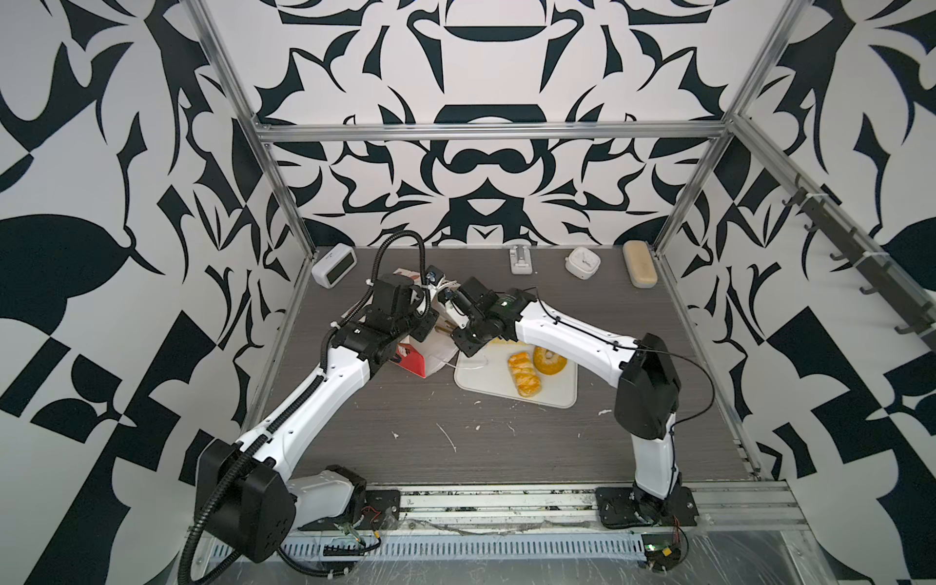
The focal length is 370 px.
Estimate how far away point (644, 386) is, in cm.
48.1
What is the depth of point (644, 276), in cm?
111.5
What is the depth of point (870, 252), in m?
0.596
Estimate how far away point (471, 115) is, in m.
0.935
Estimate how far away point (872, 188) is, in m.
0.618
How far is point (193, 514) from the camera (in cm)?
41.9
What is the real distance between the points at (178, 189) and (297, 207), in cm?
44.0
